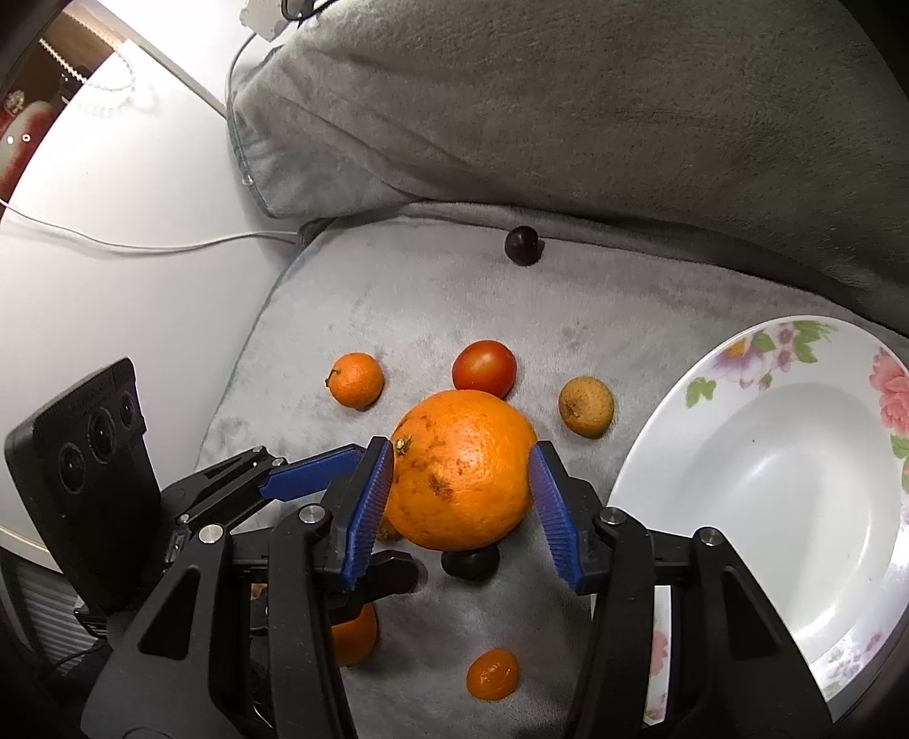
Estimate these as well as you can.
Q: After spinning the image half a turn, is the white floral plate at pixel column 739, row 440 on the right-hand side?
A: No
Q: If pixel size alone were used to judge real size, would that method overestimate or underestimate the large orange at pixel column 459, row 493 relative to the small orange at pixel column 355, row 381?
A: Overestimate
